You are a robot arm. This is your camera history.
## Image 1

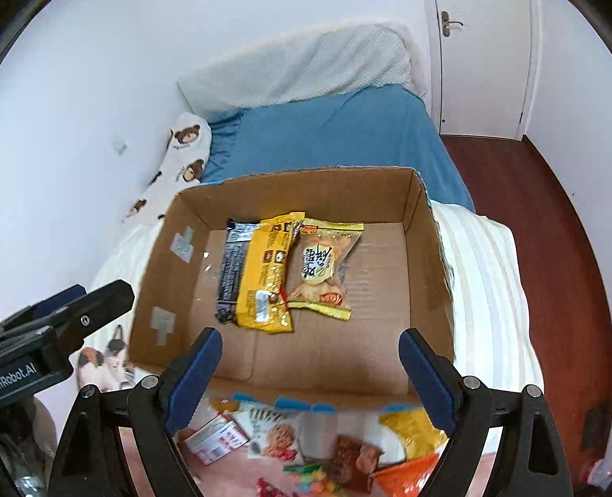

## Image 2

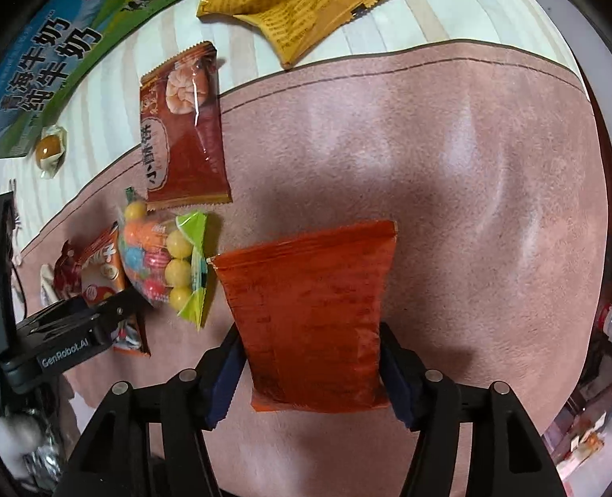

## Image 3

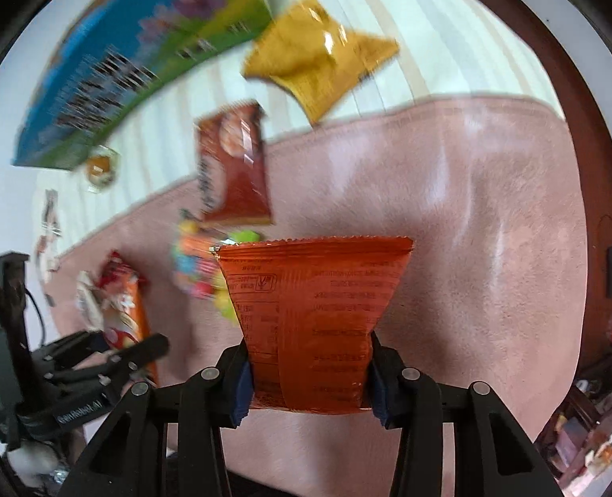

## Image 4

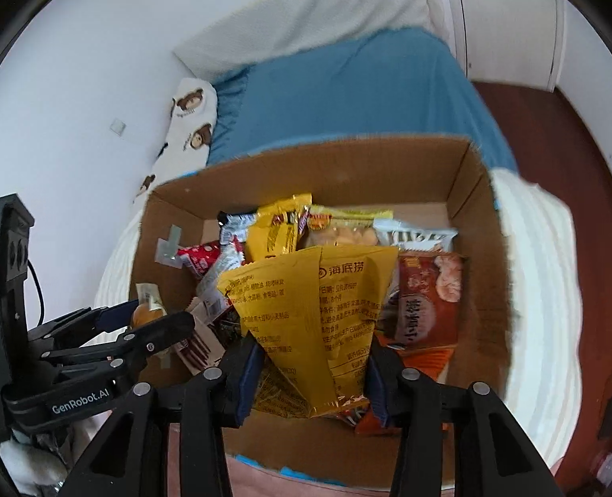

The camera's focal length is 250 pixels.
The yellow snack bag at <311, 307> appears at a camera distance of 8.5cm.
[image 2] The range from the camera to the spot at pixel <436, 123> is 8.0cm.
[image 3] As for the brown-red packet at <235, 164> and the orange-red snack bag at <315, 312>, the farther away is the brown-red packet.
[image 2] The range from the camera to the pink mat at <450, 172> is 8.3cm.
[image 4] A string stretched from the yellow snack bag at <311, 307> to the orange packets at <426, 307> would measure 14.6cm.
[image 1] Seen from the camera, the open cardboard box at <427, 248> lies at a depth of 25.5cm.
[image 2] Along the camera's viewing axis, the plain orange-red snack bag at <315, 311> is 8.3cm out.
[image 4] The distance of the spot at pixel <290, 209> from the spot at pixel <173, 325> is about 18.1cm.
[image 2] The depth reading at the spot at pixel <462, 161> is 8.1cm.
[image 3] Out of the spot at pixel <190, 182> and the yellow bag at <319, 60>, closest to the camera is the yellow bag at <319, 60>.
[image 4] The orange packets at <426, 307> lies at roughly 18.8cm from the camera.
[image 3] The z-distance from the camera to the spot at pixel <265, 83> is 15.7cm.
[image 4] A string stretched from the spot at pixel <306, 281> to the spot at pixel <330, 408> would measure 6.1cm.
